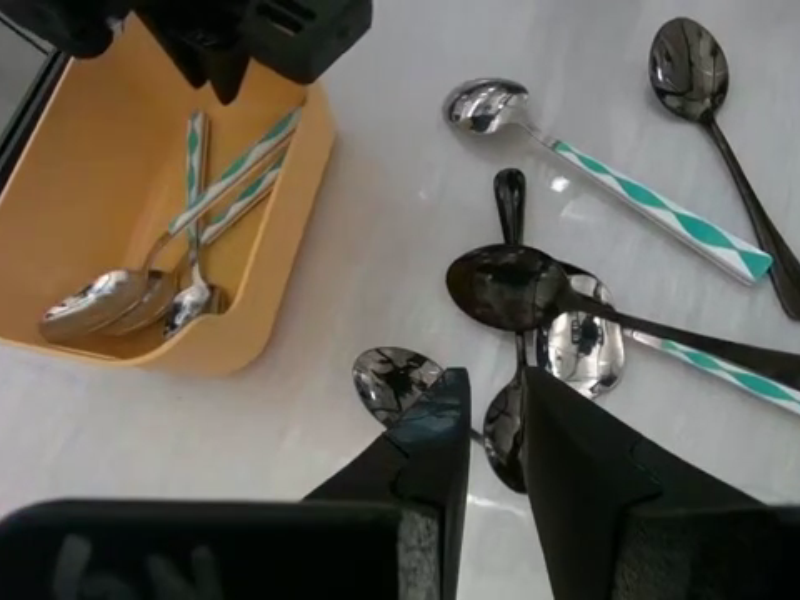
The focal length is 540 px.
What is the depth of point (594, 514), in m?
0.07
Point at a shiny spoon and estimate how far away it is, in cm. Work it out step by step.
Location: (485, 105)
Edges: (456, 88), (767, 255)
Size in the image = sqrt((767 - 456)^2 + (255 - 88)^2) = 353 px
Real size: about 20.0 cm
Distance = focal length * real size / size in the image = 540 * 20.0 / 353 = 30.6 cm
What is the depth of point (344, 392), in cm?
29.7
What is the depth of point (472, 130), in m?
0.32
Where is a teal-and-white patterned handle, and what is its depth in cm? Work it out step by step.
Location: (744, 260)
Edges: (546, 142), (764, 273)
Size in the image = sqrt((764 - 546)^2 + (273 - 142)^2) = 254 px
Real size: about 13.5 cm
Distance = focal length * real size / size in the image = 540 * 13.5 / 254 = 28.7 cm
